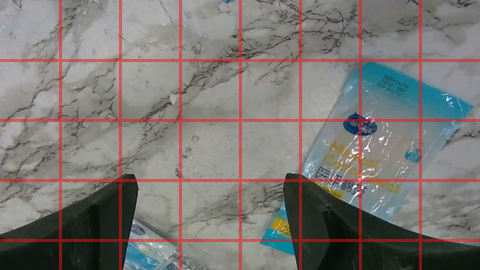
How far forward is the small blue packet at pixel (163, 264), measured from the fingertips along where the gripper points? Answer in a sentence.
That'd be 1.9 cm.

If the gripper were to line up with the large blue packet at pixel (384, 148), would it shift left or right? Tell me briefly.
Right, that's it.

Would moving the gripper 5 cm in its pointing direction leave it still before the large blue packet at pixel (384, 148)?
yep

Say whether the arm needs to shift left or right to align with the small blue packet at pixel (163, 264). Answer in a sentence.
That's left.

